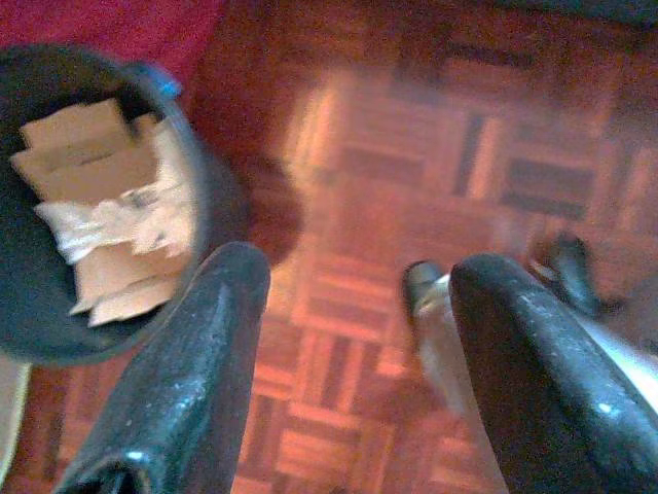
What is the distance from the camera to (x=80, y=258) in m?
0.52

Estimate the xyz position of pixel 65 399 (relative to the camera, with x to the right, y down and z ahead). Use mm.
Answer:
(-467, 263, 717)

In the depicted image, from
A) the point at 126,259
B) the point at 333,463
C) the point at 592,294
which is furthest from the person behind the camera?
the point at 333,463

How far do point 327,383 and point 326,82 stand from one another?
0.47m

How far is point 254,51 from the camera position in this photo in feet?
2.12

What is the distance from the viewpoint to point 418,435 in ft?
2.15

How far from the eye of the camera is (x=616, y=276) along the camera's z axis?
62.9 centimetres

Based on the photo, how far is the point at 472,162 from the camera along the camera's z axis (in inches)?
24.74

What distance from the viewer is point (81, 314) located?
0.51 m

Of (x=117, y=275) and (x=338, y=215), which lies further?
(x=338, y=215)

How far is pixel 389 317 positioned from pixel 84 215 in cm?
44.2

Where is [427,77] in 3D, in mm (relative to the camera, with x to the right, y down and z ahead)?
(142, -259, 628)

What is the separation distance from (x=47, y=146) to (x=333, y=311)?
1.420 ft

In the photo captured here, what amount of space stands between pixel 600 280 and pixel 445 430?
0.33m

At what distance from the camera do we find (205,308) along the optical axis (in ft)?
0.22

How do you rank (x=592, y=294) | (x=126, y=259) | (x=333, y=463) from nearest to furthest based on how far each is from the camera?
(x=126, y=259), (x=592, y=294), (x=333, y=463)

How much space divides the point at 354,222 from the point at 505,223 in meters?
0.23

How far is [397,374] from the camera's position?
0.65 metres

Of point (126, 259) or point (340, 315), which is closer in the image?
point (126, 259)

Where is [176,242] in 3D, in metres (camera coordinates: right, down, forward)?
(-0.186, -0.007, 0.491)

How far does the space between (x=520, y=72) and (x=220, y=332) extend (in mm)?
685

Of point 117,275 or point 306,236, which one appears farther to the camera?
point 306,236

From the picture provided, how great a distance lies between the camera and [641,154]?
617mm
